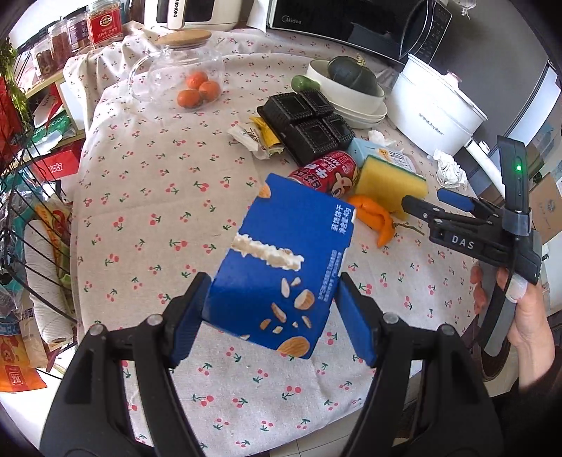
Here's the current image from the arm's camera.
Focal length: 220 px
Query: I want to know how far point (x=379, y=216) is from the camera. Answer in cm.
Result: Roughly 23.1 centimetres.
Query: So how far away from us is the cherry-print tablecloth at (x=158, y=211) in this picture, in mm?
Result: Roughly 211 millimetres.
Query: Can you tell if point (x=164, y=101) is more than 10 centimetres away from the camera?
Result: Yes.
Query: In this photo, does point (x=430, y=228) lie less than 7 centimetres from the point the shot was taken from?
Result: No.
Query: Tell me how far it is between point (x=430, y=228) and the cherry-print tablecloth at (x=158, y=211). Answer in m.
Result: Roughly 0.263 metres.
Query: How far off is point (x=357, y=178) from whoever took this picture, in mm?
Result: Roughly 238 millimetres.
